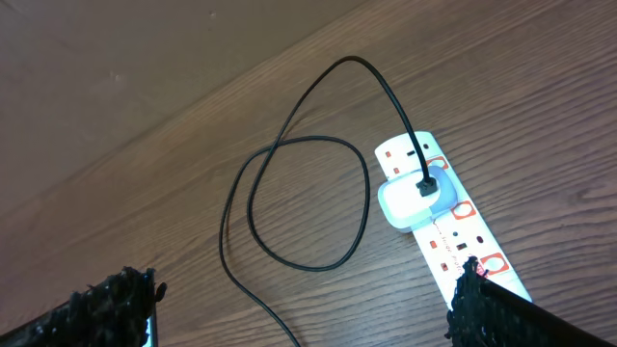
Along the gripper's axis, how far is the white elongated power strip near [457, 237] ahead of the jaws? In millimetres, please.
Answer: About 172 mm along the axis.
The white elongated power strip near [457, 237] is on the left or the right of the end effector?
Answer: Right for the white elongated power strip near [457, 237].
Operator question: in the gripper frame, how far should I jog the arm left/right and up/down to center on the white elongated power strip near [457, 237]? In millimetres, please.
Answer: Go 143 mm right and 108 mm down.
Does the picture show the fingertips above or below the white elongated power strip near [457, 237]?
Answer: The fingertips appear below the white elongated power strip near [457, 237] in the picture.
